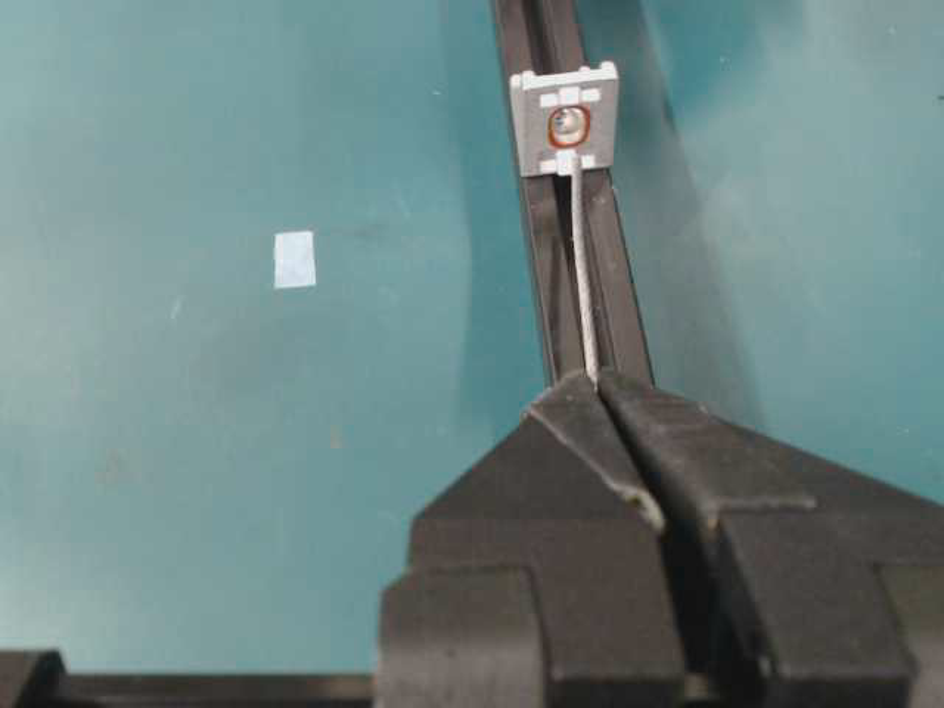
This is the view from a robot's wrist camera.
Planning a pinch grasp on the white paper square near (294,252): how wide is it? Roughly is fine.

10 millimeters

